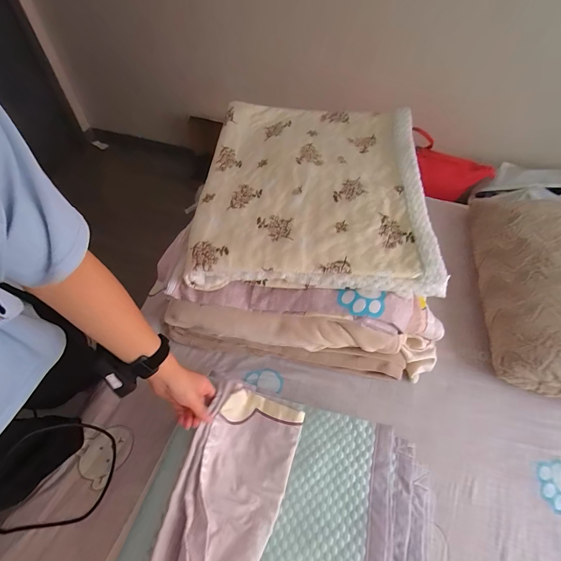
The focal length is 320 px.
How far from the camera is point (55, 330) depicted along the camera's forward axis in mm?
488

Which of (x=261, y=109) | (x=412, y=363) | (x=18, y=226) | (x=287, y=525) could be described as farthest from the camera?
(x=261, y=109)

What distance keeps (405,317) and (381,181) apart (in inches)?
11.16

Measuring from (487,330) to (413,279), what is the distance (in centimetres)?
43.7

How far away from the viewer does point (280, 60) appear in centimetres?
65.5

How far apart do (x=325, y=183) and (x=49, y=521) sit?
0.791 metres

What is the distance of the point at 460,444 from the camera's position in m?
0.658

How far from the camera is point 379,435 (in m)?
0.575

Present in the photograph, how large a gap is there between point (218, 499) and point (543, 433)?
69.1 cm

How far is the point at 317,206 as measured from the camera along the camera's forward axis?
1.943ft

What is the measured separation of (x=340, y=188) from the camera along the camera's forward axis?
2.022 feet

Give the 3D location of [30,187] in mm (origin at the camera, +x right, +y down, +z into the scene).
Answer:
(-223, -83, 282)

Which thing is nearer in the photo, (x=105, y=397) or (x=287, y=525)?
(x=287, y=525)

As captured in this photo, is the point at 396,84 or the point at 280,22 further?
the point at 396,84

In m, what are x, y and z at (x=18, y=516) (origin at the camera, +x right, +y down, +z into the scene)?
(-0.455, 0.410, 0.549)

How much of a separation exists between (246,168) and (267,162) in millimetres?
50

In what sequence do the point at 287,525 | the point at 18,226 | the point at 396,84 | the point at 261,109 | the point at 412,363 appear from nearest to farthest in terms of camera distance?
the point at 18,226, the point at 287,525, the point at 396,84, the point at 412,363, the point at 261,109

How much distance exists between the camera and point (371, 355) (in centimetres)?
69.8

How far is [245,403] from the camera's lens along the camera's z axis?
596 millimetres

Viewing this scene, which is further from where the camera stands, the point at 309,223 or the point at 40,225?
the point at 309,223

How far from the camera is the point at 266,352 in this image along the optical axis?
729 millimetres

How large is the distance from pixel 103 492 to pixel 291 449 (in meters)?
0.355

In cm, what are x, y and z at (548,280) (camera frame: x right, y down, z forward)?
(63.6, 0.1, 75.0)
